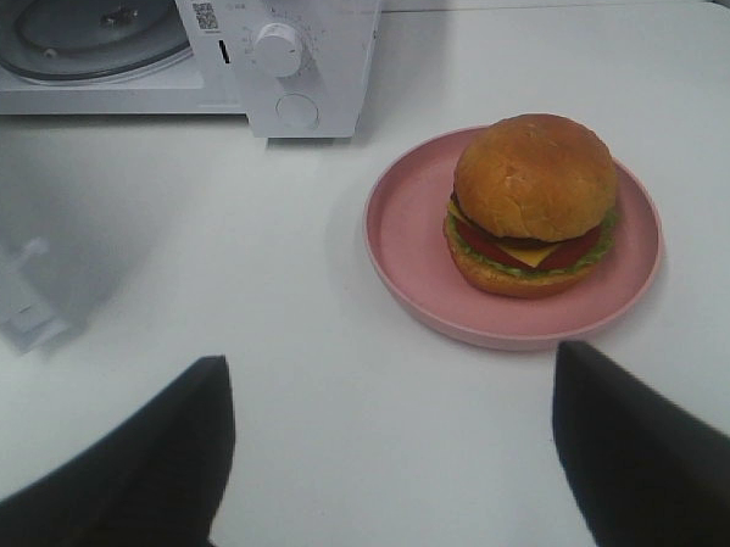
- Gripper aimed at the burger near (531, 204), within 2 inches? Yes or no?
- No
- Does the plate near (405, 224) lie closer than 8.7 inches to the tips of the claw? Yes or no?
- No
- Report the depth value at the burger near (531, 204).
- ~14.6 inches
